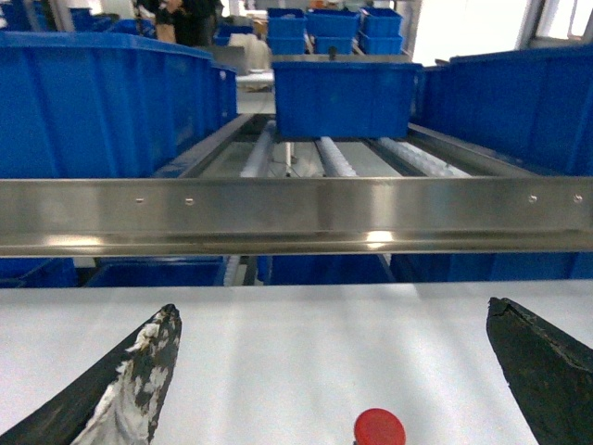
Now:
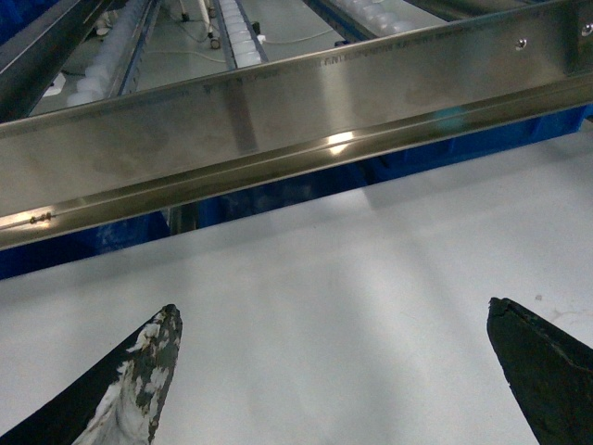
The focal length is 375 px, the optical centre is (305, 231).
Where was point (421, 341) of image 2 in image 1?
[450, 390]
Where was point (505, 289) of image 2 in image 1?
hidden
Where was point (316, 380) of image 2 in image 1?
[366, 398]
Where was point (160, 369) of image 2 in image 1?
on the gripper
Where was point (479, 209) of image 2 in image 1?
hidden
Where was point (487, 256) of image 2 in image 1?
hidden
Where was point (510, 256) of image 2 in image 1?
hidden
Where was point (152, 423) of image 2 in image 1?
on the gripper
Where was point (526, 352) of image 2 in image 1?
on the gripper
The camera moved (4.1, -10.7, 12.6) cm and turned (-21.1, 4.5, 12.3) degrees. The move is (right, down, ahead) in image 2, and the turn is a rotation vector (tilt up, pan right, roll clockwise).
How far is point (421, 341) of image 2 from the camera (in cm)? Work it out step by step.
In image 1: (450, 390)
Lens distortion: small
With the camera's turn undone = (450, 390) rotated by (21.1, -4.5, -12.3) degrees = (422, 214)
Parallax in y = 214 - 341 = -127 px
Pixels from centre = 214 - 231 = -17 px
Depth = (focal length * move down - pixels from centre * move ahead) / parallax = (375 * (-10.7) - (-17) * 12.6) / (-127) = (-4012.5 - (-214.2)) / (-127) = -3798.3 / (-127) = 29.9 cm
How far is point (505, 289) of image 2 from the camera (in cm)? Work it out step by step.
In image 1: hidden, so can't triangulate
Estimated depth ~ 32.8 cm
